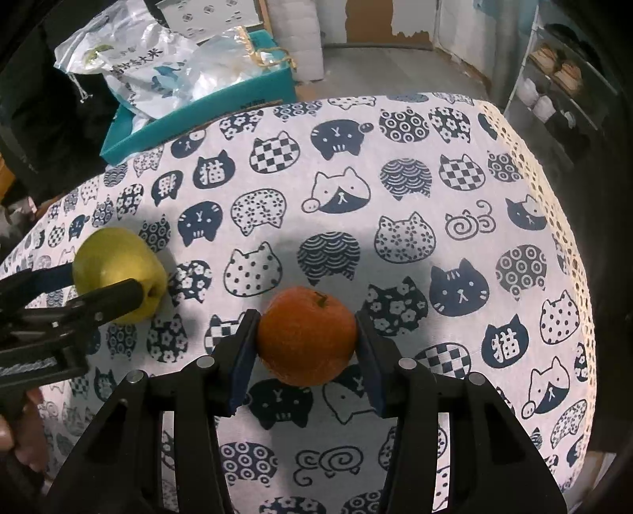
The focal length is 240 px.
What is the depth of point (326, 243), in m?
0.159
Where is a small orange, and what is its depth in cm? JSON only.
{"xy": [306, 332], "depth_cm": 9.0}
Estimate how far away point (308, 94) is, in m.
0.814
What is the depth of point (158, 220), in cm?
18.3
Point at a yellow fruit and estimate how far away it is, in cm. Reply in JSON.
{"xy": [113, 256], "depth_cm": 12.0}
